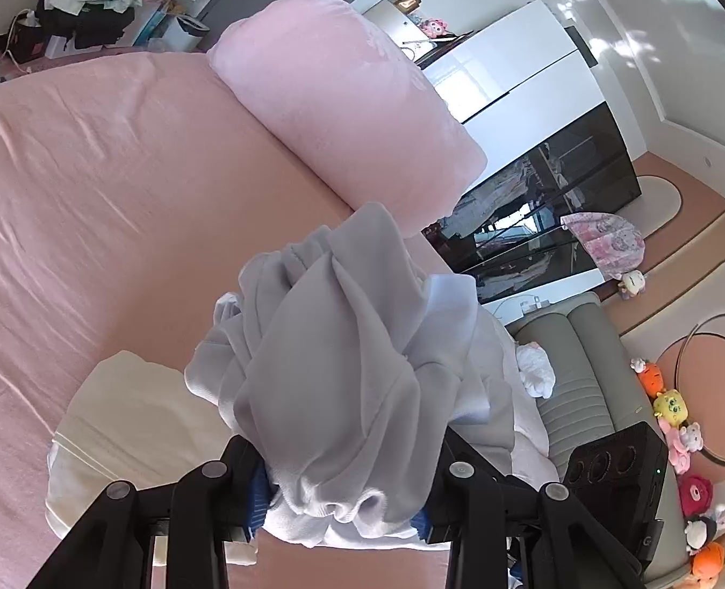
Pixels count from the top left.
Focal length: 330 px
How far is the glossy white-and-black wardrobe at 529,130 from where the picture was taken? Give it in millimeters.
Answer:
1669 millimeters.
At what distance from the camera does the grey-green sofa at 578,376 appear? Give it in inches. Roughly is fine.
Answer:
49 inches.
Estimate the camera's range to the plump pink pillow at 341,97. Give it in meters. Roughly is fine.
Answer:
0.66 meters.
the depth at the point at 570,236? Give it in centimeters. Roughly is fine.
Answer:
209 centimeters.
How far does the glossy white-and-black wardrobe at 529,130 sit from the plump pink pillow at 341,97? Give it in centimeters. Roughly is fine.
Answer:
158 centimeters.
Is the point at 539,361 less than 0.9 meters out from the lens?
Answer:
No.
